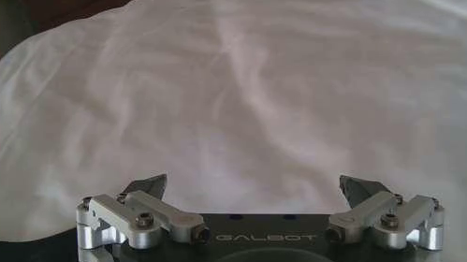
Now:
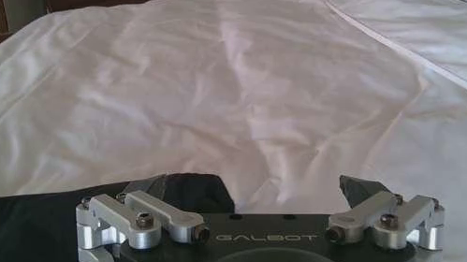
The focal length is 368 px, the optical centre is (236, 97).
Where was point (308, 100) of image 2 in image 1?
[393, 163]
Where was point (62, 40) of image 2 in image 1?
[28, 83]
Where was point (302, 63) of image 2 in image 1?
[355, 78]
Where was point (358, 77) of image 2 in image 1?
[463, 96]
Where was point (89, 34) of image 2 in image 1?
[60, 67]
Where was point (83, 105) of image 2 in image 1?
[43, 210]
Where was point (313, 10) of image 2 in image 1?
out of view
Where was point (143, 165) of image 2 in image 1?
out of view
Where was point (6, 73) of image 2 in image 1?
out of view
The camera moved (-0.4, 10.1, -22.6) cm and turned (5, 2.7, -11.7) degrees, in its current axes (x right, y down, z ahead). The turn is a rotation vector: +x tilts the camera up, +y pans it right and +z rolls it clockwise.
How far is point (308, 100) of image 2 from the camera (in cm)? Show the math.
Same point in image 1: (393, 163)
Lens distortion: small
Without the rotation = (393, 163) rotated by (-5, -2.7, 11.7) degrees = (357, 224)
Parallax in y = 224 - 100 = 124 px
Pixels from centre = 224 - 97 = 127 px
Depth = (focal length × move down - pixels from centre × move ahead) / parallax = (368 × 10.1 - 127 × (-22.6)) / 124 = (3716.8 - (-2870.2)) / 124 = 6587 / 124 = 53.1 cm
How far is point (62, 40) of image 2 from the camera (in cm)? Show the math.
Same point in image 1: (28, 83)
Lens distortion: small
Without the rotation = (28, 83) rotated by (-5, -2.7, 11.7) degrees = (10, 70)
Parallax in x = 10 - 62 = -52 px
Pixels from centre = 10 - 236 = -226 px
Depth = (focal length × move right - pixels from centre × move ahead) / parallax = (368 × (-0.4) - (-226) × (-22.6)) / (-52) = (-147.2 - 5107.6) / (-52) = -5254.8 / (-52) = 101.1 cm
